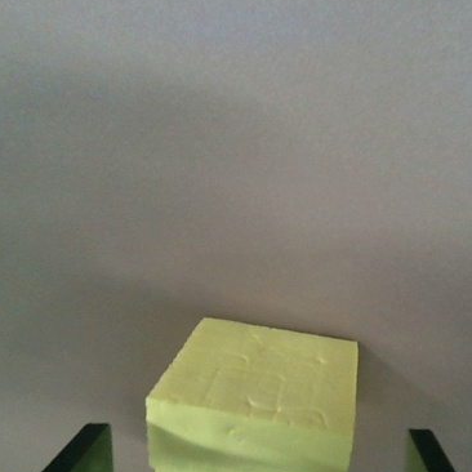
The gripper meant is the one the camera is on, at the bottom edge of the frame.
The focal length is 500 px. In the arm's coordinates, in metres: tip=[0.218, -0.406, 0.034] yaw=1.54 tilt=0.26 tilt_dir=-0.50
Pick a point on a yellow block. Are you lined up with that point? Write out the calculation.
Yellow block: at (252, 410)
Where the gripper would land: (260, 453)
Offset right in the image ≈ 0.000 m
Offset up in the image ≈ 0.023 m
Image right, in the arm's axes = (cos(yaw), sin(yaw)) = (cos(1.54), sin(1.54)) = (0.031, 1.000)
Image up, in the arm's axes = (-sin(yaw), cos(yaw)) = (-1.000, 0.031)
Move = offset right · image right + offset up · image up = 0.000 · (0.031, 1.000) + 0.023 · (-1.000, 0.031) = (-0.023, 0.001) m
New position = tip + move = (0.218, -0.406) + (-0.023, 0.001) = (0.195, -0.405) m
Length of the move = √((-0.023)² + 0.001²) = 0.023 m
Lined up (within 0.02 m)? 0.023 ≥ 0.02, so no
